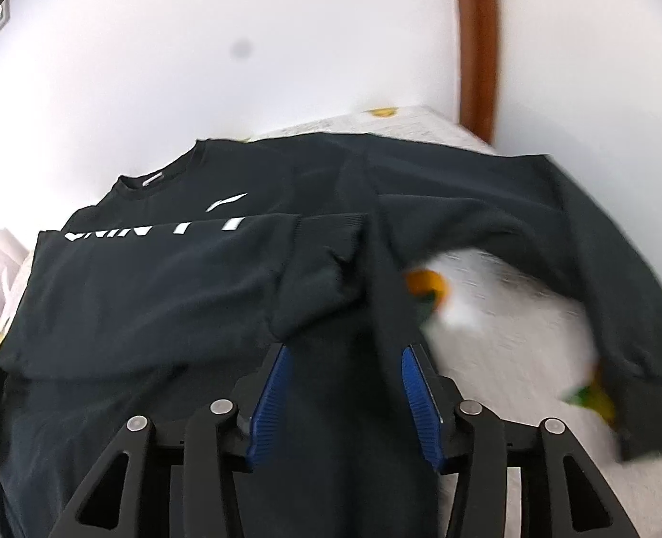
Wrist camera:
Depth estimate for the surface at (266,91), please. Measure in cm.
Approximately 39.2 centimetres.
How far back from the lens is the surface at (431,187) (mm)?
I'd estimate 227 millimetres.
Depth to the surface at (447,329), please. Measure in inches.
Roughly 6.7 inches.
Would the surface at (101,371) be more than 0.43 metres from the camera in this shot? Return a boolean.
False
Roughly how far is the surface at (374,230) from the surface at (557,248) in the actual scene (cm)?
Estimated: 14.4 centimetres.
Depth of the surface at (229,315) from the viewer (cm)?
Roughly 19.9 centimetres from the viewpoint.
